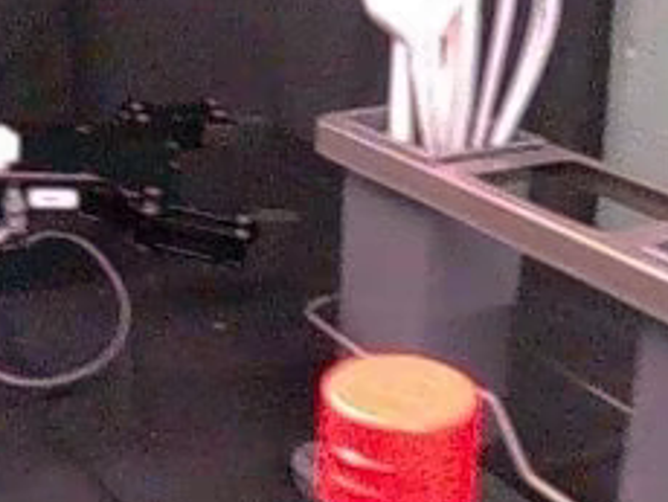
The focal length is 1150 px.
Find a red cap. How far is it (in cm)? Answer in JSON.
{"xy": [396, 416], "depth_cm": 20.6}
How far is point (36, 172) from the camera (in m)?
0.518
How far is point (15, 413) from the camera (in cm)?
54.3
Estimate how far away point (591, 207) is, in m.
0.376
